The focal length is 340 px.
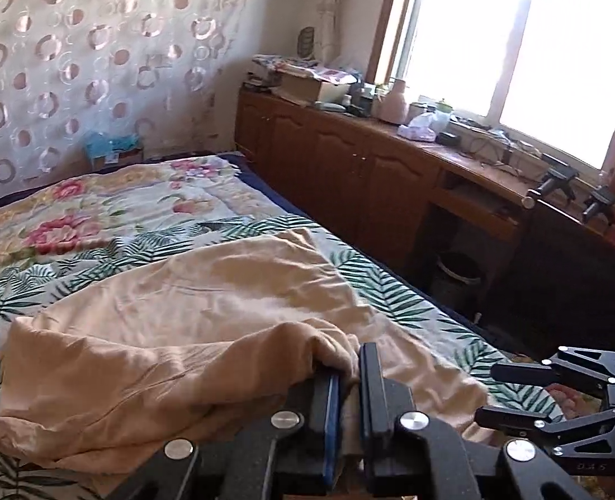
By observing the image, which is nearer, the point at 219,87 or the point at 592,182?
the point at 592,182

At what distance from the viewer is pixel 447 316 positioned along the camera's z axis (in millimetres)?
385

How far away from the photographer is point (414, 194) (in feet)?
4.533

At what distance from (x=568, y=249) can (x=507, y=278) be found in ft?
0.693

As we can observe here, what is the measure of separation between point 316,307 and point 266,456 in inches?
11.14

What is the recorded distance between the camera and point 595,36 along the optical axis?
0.923 metres

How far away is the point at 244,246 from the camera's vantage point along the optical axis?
0.403 meters

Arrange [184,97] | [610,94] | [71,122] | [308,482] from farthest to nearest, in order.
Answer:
[184,97]
[71,122]
[610,94]
[308,482]

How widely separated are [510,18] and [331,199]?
53.79 inches

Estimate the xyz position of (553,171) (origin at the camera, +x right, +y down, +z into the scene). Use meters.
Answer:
(0.951, -0.329, 1.081)

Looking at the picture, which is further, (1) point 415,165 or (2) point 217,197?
(1) point 415,165

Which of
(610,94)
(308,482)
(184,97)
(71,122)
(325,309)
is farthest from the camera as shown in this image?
(184,97)

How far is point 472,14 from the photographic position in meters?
1.361

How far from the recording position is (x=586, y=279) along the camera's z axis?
0.634m

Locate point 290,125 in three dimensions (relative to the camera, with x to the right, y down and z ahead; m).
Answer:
(-0.106, -0.688, 1.823)

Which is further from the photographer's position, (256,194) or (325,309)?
(256,194)

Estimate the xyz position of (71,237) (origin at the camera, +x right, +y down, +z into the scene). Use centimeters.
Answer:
(-71.0, -4.7, 85.6)

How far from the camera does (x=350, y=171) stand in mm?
1602

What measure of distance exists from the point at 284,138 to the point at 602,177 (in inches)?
64.65

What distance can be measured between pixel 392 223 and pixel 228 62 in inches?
57.49

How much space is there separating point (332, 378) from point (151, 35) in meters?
2.111

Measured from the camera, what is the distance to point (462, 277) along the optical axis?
1.413 m

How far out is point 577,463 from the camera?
0.118 m
